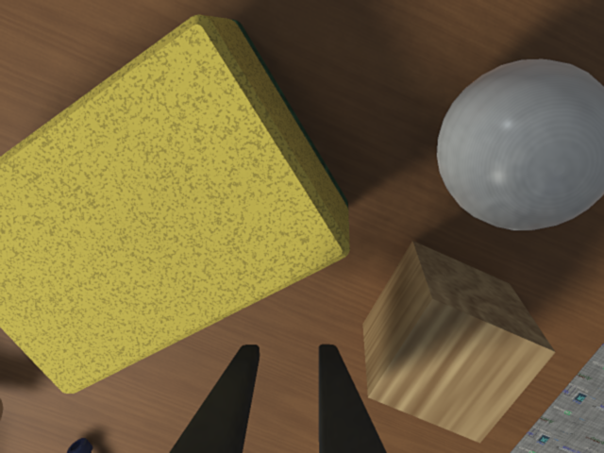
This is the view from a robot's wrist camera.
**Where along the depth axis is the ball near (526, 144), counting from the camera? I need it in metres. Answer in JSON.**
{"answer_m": 0.100}

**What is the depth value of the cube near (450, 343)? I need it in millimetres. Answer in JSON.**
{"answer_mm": 126}

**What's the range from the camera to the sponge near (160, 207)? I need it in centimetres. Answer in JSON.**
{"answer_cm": 11.7}

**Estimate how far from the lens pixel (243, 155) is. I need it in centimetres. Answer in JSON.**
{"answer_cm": 11.1}

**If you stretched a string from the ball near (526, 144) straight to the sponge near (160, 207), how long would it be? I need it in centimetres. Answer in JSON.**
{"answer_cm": 8.7}

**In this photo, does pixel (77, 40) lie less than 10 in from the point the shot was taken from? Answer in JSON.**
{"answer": true}

